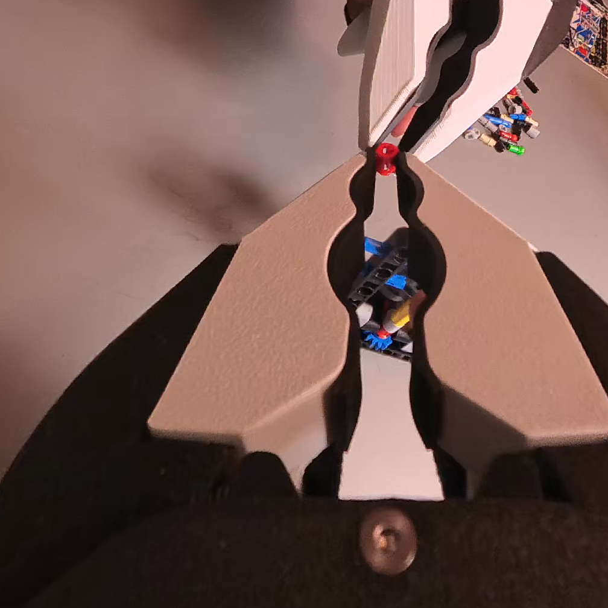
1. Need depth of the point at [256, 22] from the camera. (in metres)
0.292
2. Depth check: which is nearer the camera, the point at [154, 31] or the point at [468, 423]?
point at [468, 423]
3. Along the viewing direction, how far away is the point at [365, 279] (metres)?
0.174
